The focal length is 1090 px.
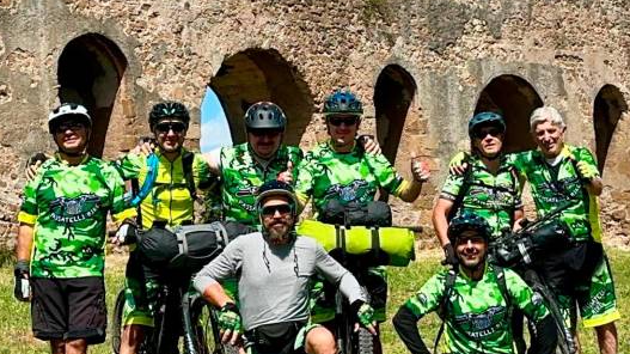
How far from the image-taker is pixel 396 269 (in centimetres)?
1427

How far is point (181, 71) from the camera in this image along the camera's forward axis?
1492cm

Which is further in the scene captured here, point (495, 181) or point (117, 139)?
point (117, 139)

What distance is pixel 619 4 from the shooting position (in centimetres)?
2050

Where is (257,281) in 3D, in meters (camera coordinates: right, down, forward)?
(-0.28, 0.51, 5.31)

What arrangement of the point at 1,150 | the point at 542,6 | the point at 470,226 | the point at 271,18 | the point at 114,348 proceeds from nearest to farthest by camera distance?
the point at 470,226 → the point at 114,348 → the point at 1,150 → the point at 271,18 → the point at 542,6

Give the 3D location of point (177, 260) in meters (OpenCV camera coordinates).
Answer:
(-0.71, 0.43, 5.68)

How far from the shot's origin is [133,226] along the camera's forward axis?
5.61 meters

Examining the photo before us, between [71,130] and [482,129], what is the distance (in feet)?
7.31

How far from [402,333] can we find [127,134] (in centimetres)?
967

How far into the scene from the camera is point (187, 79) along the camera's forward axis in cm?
1497

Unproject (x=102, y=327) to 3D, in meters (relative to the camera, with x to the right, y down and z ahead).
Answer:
(-1.09, 0.77, 5.61)

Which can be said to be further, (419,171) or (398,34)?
(398,34)

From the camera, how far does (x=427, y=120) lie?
17.7 meters

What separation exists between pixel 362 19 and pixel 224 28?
2584 mm

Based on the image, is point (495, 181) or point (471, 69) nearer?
point (495, 181)

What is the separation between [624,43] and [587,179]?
49.8 ft

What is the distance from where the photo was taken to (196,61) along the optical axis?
49.5 ft

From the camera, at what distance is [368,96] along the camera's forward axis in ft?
55.4

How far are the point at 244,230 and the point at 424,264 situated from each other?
9.53 m

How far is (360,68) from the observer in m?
16.9

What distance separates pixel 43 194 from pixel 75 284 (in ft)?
1.61

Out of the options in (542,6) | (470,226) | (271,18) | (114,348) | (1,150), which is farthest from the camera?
(542,6)
